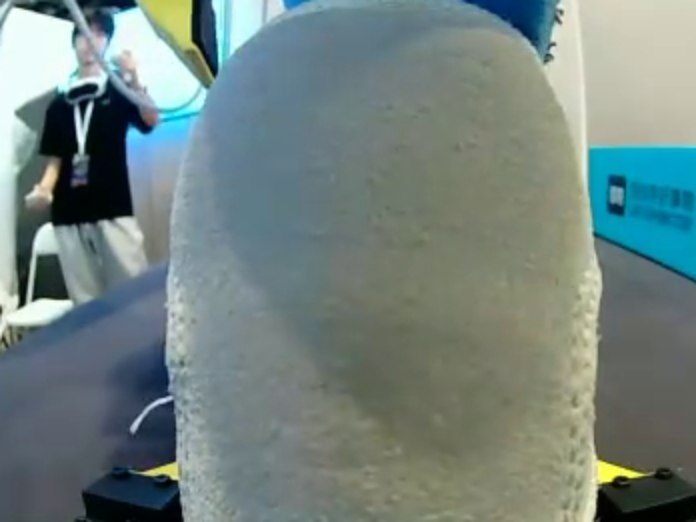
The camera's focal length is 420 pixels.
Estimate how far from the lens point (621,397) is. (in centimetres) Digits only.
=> 16.5
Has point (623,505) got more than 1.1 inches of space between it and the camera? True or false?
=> True
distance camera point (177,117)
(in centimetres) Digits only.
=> 186.8
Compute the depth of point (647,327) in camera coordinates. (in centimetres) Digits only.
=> 23.7
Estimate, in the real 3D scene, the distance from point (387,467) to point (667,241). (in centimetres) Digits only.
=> 48.7
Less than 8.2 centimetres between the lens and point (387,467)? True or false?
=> True
